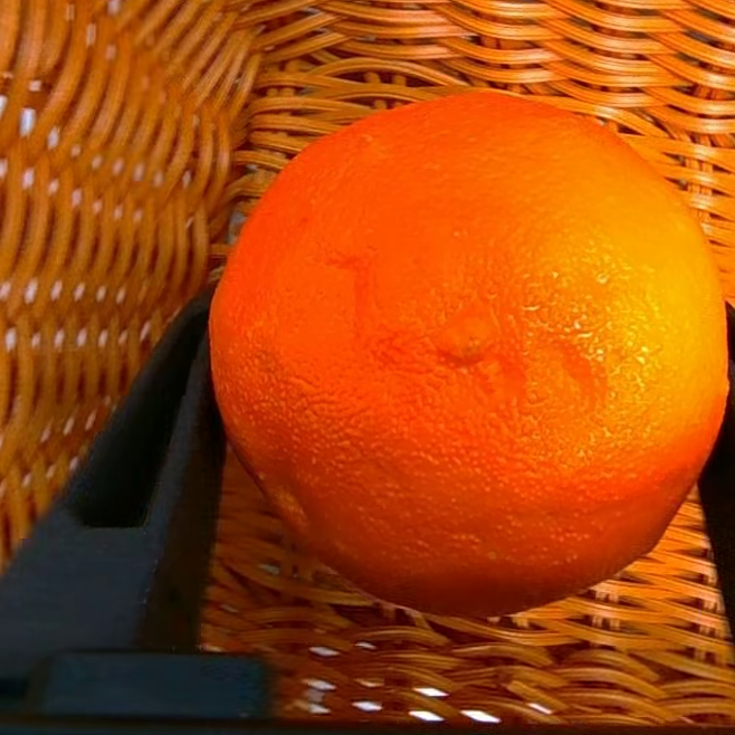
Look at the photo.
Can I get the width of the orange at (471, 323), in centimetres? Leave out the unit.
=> 6.6
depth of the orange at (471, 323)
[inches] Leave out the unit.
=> 3.2
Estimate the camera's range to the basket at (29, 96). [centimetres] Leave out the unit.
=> 10.8
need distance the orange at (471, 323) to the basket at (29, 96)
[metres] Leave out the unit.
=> 0.076
